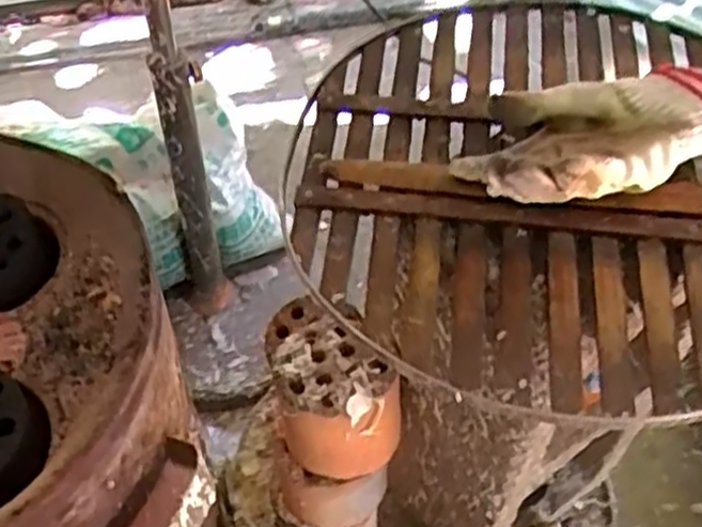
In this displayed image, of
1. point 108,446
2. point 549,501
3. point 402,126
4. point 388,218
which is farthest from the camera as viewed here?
point 549,501

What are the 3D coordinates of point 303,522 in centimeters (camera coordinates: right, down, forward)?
(-4.2, 23.1, 74.4)

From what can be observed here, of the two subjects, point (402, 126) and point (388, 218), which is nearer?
point (388, 218)

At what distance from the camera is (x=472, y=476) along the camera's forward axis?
2.204 feet

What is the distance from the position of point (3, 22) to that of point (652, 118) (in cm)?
236.6

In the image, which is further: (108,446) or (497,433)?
(497,433)

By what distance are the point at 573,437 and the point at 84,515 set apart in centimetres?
37.6

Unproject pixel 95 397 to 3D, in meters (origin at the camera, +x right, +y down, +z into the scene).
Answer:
(-0.165, 0.086, 0.535)

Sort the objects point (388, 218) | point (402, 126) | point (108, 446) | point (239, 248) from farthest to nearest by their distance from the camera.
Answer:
point (239, 248) → point (402, 126) → point (388, 218) → point (108, 446)

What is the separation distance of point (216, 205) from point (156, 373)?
919 millimetres

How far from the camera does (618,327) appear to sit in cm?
51.6

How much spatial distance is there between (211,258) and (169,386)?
33.62 inches

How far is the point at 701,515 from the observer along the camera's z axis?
1318mm

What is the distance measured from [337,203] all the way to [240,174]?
3.156 ft

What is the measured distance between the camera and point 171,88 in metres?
1.142

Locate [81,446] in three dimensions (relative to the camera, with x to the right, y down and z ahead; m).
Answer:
(-0.159, 0.108, 0.488)

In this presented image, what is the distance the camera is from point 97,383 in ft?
1.783

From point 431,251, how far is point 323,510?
0.972ft

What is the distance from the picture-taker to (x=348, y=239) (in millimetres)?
558

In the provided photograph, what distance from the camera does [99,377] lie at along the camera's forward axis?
54.5 cm

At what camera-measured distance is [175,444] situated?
610mm

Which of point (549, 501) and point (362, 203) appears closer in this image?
point (362, 203)

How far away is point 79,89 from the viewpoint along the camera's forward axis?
2222mm
